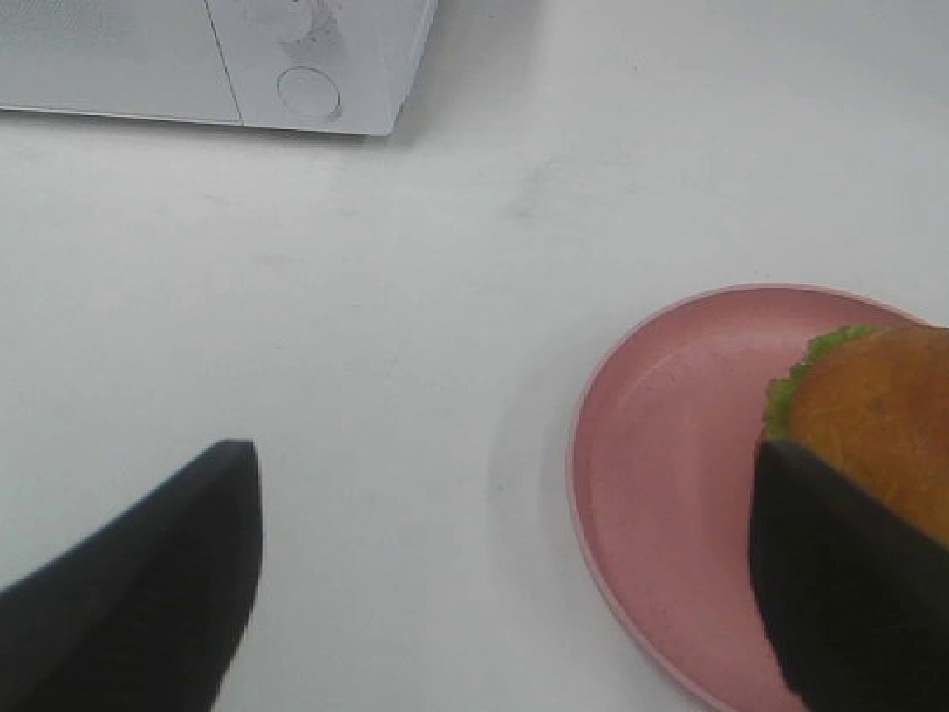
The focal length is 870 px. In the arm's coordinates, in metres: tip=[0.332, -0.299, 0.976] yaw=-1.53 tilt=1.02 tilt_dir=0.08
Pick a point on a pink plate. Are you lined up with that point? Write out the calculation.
Pink plate: at (684, 466)
Spot straight below the gripper: below the picture
Gap right in the picture: about 0.067 m
Gap up in the picture: about 0.114 m
Picture right, in the arm's axes = (cos(yaw), sin(yaw)) = (cos(-1.53), sin(-1.53)) = (0.041, -0.999)
Picture up, in the arm's axes = (-sin(yaw), cos(yaw)) = (0.999, 0.041)
Move = gap right * picture right + gap up * picture up = 0.067 * (0.041, -0.999) + 0.114 * (0.999, 0.041) = (0.117, -0.062) m
Target = tip + move = (0.332, -0.299) + (0.117, -0.062) = (0.449, -0.361) m
Distance to move = sqrt(0.117^2 + (-0.062)^2) = 0.132 m
Lined up (within 0.02 m)? 0.132 >= 0.02, so no
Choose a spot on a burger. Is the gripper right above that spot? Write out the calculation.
Burger: at (928, 449)
Spot straight below the gripper: below the picture
Gap right in the picture: about 0.129 m
Gap up in the picture: about 0.078 m
Picture right, in the arm's axes = (cos(yaw), sin(yaw)) = (cos(-1.53), sin(-1.53)) = (0.041, -0.999)
Picture up, in the arm's axes = (-sin(yaw), cos(yaw)) = (0.999, 0.041)
Move = gap right * picture right + gap up * picture up = 0.129 * (0.041, -0.999) + 0.078 * (0.999, 0.041) = (0.083, -0.126) m
Target = tip + move = (0.332, -0.299) + (0.083, -0.126) = (0.415, -0.425) m
Distance to move = sqrt(0.083^2 + (-0.126)^2) = 0.151 m
Lined up (within 0.02 m)? 0.151 >= 0.02, so no
